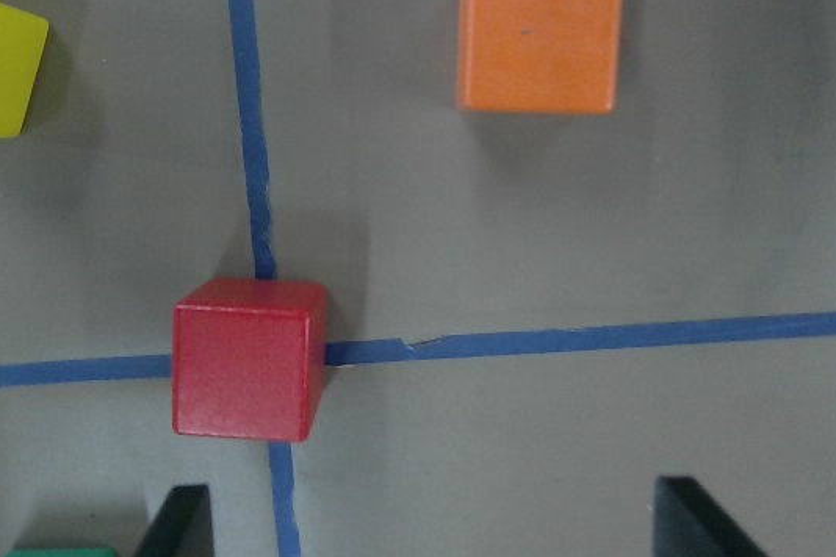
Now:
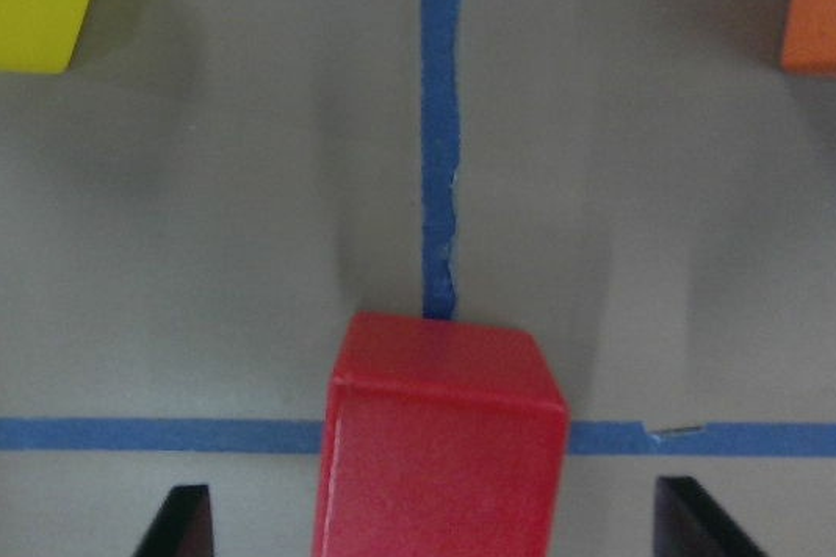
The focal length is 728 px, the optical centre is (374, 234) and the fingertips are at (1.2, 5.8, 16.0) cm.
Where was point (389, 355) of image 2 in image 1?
[218, 294]
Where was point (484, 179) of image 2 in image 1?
[285, 187]
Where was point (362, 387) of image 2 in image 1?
[192, 309]
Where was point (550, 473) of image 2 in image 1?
[307, 351]
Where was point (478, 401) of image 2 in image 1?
[260, 313]
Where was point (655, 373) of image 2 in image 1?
[405, 305]
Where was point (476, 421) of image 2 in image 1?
[260, 325]
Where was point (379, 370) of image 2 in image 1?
[204, 299]
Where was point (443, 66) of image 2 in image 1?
[253, 119]
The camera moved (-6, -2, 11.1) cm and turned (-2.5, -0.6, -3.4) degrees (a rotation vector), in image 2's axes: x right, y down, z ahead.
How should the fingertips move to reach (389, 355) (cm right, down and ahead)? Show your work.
In image 1: (218, 294)
Lens distortion: small
With the camera's turn undone = (218, 294) rotated by (2.5, 0.6, 3.4) degrees = (224, 253)
Disparity in x = 224 - 389 = -165 px
Pixels from centre = 224 - 374 = -150 px
Depth = (focal length · move right - pixels from centre · move ahead) / disparity = (728 · (-6) - (-150) · 11.1) / (-165) = (-4368 - (-1665)) / (-165) = -2703 / (-165) = 16.4 cm
Right of the camera = (x - centre x) · depth / focal length = (389 - 374) · 16.4 / 728 = 0.3 cm
Down from the camera = (y - centre y) · depth / focal length = (355 - 234) · 16.4 / 728 = 2.7 cm
From the fingertips = (right, down, depth) - fingertips = (0.3, 2.7, 16.4) - (1.2, 5.8, 16.0) = (-0.9, -3.1, 0.4) cm
Between the fingers? no
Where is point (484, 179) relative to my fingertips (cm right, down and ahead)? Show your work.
In image 1: (285, 187)
Lens distortion: small
With the camera's turn undone = (285, 187) rotated by (2.5, 0.6, 3.4) degrees = (296, 150)
Disparity in x = 296 - 484 = -188 px
Pixels from centre = 296 - 374 = -78 px
Depth = (focal length · move right - pixels from centre · move ahead) / disparity = (728 · (-6) - (-78) · 11.1) / (-188) = (-4368 - (-865.8)) / (-188) = -3502.2 / (-188) = 18.6 cm
Right of the camera = (x - centre x) · depth / focal length = (484 - 374) · 18.6 / 728 = 2.8 cm
Down from the camera = (y - centre y) · depth / focal length = (179 - 234) · 18.6 / 728 = -1.4 cm
From the fingertips = (right, down, depth) - fingertips = (2.8, -1.4, 18.6) - (1.2, 5.8, 16.0) = (1.6, -7.2, 2.6) cm
Between the fingers? no
